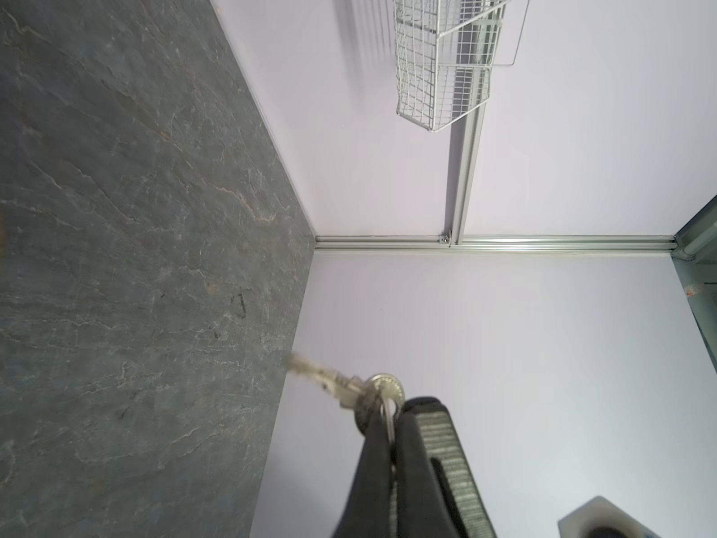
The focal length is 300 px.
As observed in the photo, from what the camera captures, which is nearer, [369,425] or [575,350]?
[369,425]

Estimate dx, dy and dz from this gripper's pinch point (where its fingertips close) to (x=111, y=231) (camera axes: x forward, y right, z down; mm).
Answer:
(211, -237, -83)

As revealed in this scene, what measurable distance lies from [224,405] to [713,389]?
946mm

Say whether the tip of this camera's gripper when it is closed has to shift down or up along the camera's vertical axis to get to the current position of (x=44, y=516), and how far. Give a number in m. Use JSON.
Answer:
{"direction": "down", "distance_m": 0.129}

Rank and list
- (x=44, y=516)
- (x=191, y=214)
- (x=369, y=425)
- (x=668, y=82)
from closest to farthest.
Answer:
(x=369, y=425) < (x=44, y=516) < (x=191, y=214) < (x=668, y=82)

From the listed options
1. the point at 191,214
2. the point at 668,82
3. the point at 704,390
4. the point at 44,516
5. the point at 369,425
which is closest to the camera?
the point at 369,425

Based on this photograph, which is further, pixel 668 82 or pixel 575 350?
pixel 575 350

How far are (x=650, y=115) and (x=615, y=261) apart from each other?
0.377 meters

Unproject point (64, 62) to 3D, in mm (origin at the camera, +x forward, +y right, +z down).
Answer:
(268, -237, -157)

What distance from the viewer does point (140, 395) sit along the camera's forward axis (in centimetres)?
33.7

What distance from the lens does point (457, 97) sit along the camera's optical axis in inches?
19.74

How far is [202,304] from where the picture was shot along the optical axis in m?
0.423

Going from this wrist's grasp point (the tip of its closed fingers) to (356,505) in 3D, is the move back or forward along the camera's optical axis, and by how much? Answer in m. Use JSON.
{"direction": "back", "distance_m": 0.031}

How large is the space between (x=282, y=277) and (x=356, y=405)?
0.590 meters

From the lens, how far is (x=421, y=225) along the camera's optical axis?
2.651 feet

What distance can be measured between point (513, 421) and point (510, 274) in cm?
33.5

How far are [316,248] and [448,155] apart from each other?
440 millimetres

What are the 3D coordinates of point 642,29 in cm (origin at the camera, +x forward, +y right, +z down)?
(38.8, 40.4, -31.9)

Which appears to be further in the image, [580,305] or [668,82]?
[580,305]

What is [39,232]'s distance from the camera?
0.254 metres

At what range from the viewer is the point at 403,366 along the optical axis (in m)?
0.705

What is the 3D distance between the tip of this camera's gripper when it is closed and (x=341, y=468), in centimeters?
62.4

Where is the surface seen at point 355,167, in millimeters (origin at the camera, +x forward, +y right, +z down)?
(675, -4, -212)

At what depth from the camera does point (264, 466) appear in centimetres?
59.4

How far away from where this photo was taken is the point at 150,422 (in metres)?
0.350

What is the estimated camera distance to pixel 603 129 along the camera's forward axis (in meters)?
0.513

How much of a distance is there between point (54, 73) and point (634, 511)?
96.3cm
